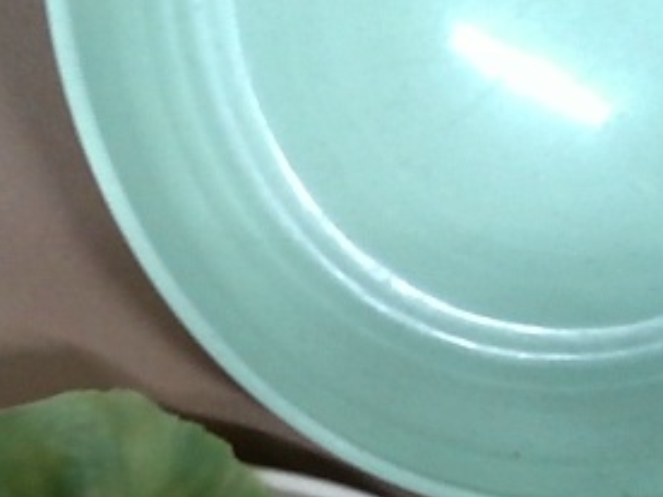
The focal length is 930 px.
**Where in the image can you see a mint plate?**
x=522, y=111

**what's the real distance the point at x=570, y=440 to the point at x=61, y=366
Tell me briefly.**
I get 3.8 inches.

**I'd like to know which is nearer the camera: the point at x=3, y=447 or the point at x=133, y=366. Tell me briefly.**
Closer: the point at x=3, y=447

